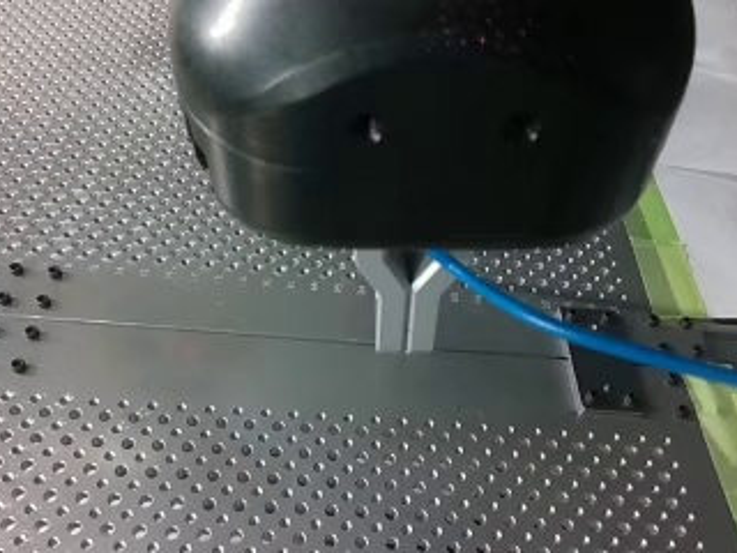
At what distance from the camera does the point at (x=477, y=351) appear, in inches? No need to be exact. 22 inches
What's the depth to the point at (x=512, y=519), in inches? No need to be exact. 19 inches
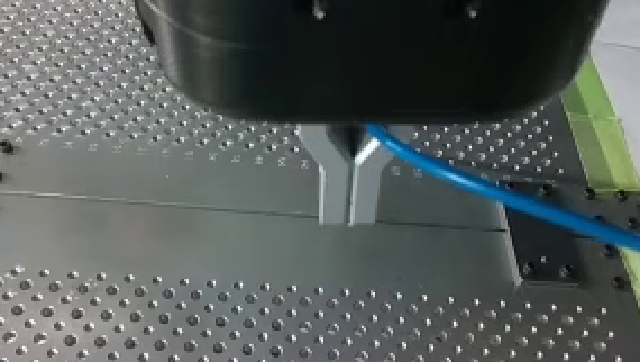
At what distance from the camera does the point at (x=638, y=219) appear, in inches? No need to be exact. 24 inches
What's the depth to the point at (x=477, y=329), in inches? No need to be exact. 20 inches
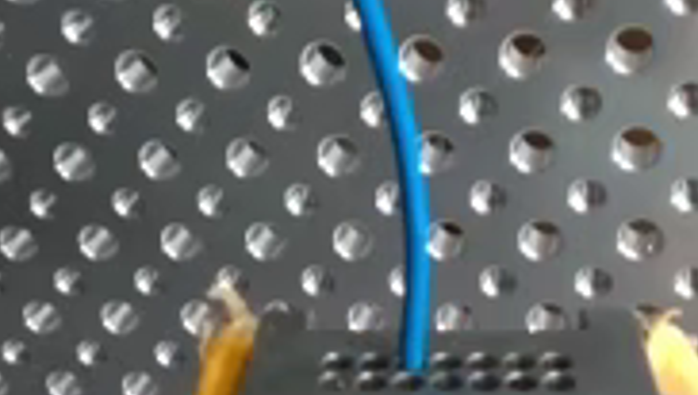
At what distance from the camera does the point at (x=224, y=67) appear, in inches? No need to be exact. 9 inches
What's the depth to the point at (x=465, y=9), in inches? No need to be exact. 9 inches
